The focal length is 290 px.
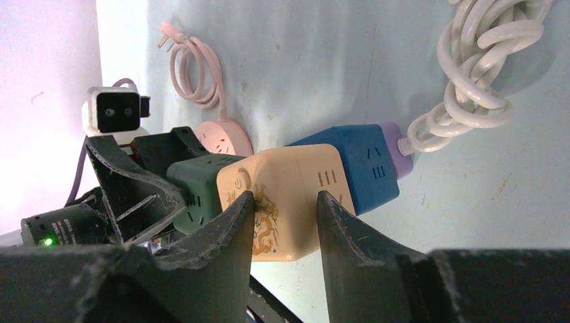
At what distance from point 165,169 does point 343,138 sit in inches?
7.36

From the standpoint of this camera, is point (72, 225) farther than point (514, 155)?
Yes

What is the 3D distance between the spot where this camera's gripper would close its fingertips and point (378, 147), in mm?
95

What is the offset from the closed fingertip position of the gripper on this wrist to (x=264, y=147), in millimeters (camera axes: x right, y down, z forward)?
(-28, -35, 210)

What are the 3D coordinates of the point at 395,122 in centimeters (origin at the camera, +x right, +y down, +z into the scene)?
(9.2, -3.3, 24.6)

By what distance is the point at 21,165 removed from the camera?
68.7cm

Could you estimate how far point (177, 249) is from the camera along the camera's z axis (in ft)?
0.25

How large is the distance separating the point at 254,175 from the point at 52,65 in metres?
0.76

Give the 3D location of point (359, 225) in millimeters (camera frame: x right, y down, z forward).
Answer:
(24, 21, 96)

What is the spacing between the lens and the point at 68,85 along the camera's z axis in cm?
69.3

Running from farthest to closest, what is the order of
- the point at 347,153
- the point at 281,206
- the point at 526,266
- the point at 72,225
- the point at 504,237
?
the point at 72,225, the point at 504,237, the point at 347,153, the point at 281,206, the point at 526,266

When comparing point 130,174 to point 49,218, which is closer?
point 130,174

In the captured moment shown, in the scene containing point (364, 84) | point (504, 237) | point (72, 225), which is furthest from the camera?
point (72, 225)

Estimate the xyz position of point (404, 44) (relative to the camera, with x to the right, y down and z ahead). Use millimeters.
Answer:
(93, -94, 228)

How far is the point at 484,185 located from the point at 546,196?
35 mm

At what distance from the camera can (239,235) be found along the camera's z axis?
0.10 meters

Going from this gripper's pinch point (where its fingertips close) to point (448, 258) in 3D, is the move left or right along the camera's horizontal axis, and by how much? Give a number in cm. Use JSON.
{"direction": "right", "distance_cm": 2.0}

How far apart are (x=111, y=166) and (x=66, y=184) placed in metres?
0.72

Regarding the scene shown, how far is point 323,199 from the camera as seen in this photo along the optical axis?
0.13 metres

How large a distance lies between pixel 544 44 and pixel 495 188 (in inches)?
3.82

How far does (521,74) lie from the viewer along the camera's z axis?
18.6 centimetres

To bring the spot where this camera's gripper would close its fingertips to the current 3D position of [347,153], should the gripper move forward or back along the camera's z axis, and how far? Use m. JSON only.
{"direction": "forward", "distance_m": 0.035}

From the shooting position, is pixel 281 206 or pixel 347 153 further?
pixel 347 153

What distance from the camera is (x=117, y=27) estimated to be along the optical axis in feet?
1.86

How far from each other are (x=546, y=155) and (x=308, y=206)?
6.48 inches

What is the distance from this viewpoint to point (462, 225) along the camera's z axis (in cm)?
22.7

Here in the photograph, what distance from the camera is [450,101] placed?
18.0 cm
